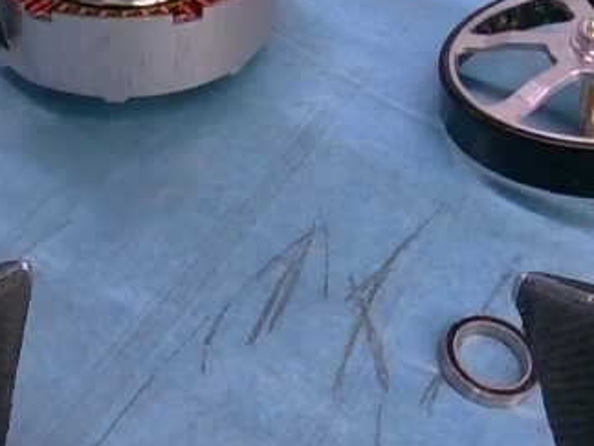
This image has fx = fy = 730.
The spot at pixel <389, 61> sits 0.227 m from the camera.
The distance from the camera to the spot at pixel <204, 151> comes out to 0.191 m.
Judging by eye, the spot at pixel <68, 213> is 0.172 m from the camera.
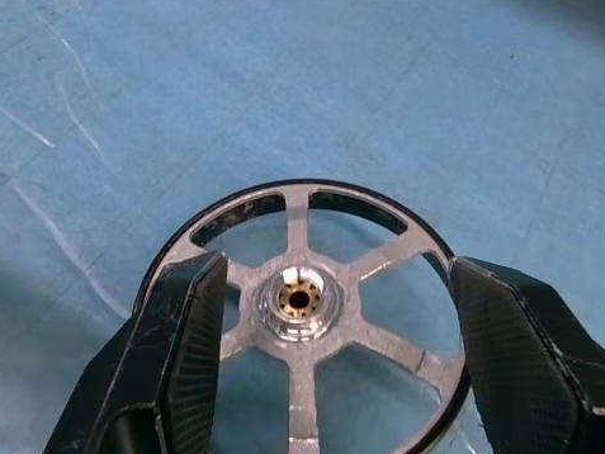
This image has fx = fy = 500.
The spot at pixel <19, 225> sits 0.145 m from the camera.
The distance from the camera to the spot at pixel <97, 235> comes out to 0.149 m.
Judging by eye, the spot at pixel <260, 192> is 0.143 m from the camera.
